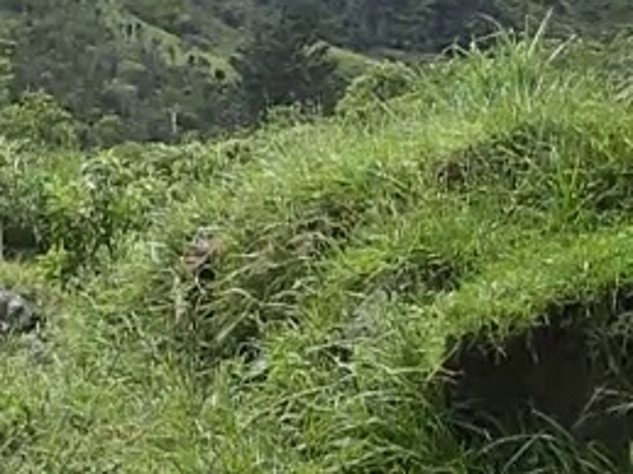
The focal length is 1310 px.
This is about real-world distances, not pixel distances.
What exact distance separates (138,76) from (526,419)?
42.8 metres

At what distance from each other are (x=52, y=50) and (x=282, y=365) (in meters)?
42.6

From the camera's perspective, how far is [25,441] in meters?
3.48

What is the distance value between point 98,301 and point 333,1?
55.2m

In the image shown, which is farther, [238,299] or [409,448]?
[238,299]

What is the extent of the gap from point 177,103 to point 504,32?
118 feet

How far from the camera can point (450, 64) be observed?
565 cm

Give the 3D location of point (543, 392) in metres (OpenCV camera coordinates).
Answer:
(0.55, 0.38, 3.24)

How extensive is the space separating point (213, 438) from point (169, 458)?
0.48ft

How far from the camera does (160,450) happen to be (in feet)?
11.4

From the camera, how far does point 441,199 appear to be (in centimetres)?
418

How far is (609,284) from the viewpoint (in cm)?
319

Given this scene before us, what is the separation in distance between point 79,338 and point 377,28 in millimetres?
50842

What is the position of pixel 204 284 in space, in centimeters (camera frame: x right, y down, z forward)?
(-40, 17, 462)

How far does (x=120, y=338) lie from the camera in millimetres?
4778

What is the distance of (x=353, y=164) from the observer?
181 inches

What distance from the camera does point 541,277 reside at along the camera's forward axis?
3.34 m

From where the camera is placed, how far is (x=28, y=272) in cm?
704

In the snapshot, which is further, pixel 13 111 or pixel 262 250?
pixel 13 111

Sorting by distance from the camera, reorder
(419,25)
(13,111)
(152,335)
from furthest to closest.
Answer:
1. (419,25)
2. (13,111)
3. (152,335)

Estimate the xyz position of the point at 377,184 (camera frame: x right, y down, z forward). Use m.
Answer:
(0.20, -0.18, 4.46)

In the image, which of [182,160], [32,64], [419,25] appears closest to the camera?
[182,160]

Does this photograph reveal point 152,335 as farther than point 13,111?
No
